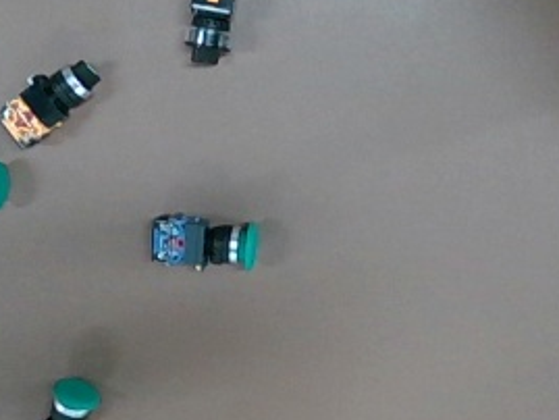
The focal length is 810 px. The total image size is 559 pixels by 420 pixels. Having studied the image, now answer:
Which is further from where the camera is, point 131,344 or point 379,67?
point 131,344

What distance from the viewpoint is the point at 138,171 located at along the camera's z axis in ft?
2.047

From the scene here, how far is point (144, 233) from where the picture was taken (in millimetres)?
633

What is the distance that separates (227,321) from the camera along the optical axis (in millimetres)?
645

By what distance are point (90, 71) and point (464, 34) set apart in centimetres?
27.8

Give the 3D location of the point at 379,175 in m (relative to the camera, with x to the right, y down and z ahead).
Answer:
(0.076, -0.026, 0.620)

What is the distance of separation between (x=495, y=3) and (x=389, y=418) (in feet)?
1.103

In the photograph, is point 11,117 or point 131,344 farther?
point 131,344

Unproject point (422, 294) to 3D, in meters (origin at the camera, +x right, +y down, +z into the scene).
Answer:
(0.113, 0.067, 0.637)

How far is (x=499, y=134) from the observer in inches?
24.10

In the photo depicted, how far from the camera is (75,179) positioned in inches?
24.66

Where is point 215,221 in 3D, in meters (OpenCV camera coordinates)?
(-0.051, 0.009, 0.630)

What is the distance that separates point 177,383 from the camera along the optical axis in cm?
65.5

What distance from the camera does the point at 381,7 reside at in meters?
0.597

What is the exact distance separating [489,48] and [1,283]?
0.422 m

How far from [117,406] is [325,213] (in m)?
0.236

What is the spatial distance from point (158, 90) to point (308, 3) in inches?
5.10

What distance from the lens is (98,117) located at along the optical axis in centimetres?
61.7

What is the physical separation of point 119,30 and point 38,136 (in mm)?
100

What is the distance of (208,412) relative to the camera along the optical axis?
0.660 meters
